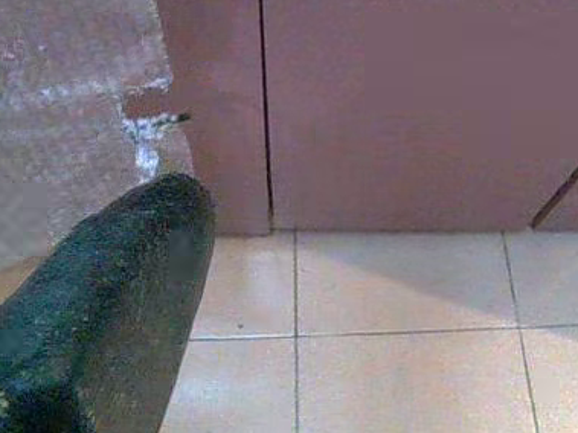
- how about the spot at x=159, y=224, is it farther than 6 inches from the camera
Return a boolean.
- False
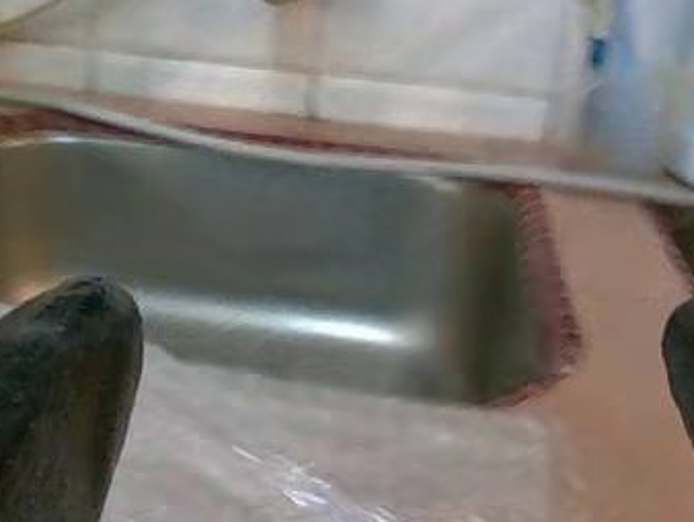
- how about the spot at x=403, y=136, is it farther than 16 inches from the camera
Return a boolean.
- True
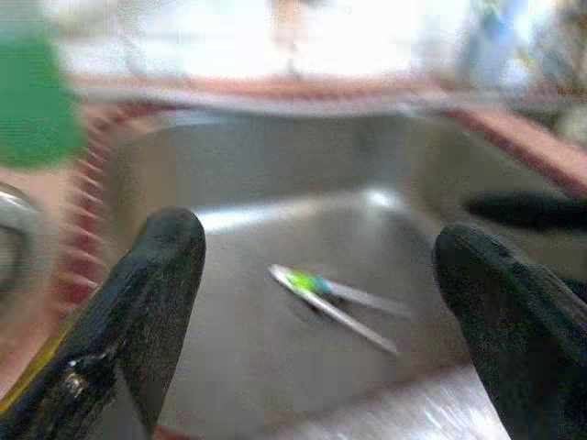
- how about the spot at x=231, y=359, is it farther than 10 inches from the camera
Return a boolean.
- True
